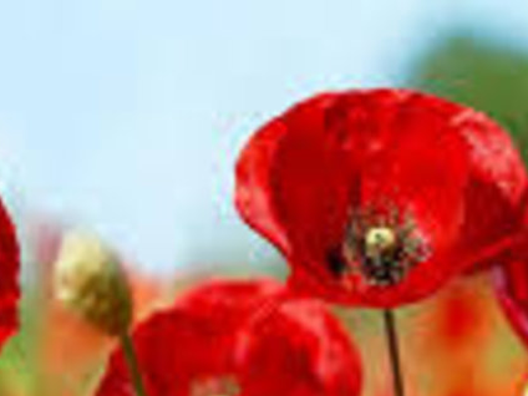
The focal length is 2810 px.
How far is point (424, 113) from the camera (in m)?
0.566
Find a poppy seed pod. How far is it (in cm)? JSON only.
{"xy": [92, 283], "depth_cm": 57.4}
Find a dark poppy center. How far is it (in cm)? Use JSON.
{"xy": [379, 248], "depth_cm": 57.0}
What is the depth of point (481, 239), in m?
0.555
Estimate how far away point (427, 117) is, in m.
0.566
